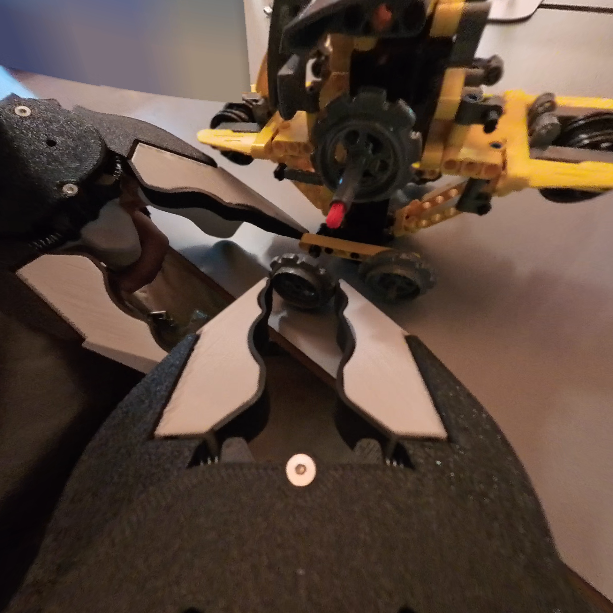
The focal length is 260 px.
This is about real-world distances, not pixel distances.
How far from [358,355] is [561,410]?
11.5cm

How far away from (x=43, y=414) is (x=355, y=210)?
246 millimetres

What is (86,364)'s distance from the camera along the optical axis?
21.2 cm

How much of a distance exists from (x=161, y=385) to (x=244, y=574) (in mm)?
51

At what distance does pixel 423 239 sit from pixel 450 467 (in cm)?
15.8

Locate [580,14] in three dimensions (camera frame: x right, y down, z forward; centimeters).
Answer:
(35.6, -37.9, 33.4)

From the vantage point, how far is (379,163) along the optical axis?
3.65 inches

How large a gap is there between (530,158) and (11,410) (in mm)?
313

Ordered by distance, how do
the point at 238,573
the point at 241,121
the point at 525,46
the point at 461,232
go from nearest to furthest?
the point at 238,573
the point at 241,121
the point at 461,232
the point at 525,46

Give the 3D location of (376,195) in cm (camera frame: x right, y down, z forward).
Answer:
(2.7, -4.3, 10.0)

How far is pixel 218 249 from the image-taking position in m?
0.196

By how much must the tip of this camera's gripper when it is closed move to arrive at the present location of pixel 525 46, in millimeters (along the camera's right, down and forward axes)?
(259, -294, 153)

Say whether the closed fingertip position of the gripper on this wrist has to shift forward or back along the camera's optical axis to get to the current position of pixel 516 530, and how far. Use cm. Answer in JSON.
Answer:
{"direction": "back", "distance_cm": 10.5}

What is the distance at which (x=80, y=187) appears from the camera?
12.3 centimetres

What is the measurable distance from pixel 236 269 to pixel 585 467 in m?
0.209

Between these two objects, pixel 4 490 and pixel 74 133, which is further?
pixel 4 490

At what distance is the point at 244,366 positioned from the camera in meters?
0.081

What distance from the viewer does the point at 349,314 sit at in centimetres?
10.5

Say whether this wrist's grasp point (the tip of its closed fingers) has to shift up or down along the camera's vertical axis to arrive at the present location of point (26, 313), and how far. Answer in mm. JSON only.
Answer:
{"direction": "down", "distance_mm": 17}

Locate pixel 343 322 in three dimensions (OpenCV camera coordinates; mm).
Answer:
(15, 6, 105)

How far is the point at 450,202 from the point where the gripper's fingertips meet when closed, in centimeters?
8.5

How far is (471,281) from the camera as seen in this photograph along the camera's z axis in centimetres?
16.1

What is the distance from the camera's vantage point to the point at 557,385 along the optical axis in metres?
0.128

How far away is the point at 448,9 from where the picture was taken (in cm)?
7.6

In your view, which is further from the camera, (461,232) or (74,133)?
(461,232)

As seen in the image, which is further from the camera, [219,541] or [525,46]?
[525,46]

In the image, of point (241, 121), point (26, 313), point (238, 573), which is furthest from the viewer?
point (241, 121)
